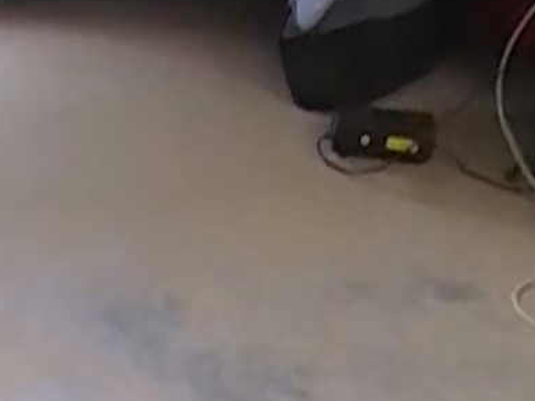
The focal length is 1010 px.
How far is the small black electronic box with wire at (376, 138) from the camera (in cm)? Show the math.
Opposite edges: (329, 131), (436, 141)
True size: about 19.0 cm
Apparent size = sqrt((436 - 329)^2 + (141 - 131)^2) = 107 px
Distance from the camera = focal length * true size / apparent size = 1010 * 19.0 / 107 = 179.3 cm
